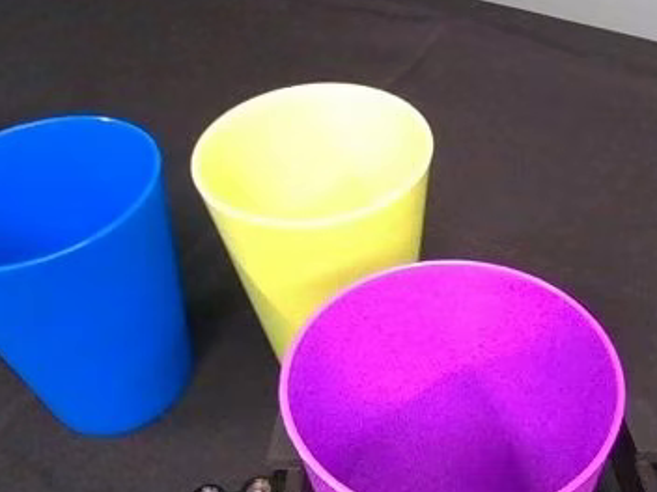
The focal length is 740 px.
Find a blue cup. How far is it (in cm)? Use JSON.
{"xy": [40, 228], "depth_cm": 22.4}
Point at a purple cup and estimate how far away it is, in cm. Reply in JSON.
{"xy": [454, 392], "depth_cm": 17.3}
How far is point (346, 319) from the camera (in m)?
0.159
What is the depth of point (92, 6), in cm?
46.3
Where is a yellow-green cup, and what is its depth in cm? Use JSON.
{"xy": [308, 176], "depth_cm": 23.2}
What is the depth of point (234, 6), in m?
0.455
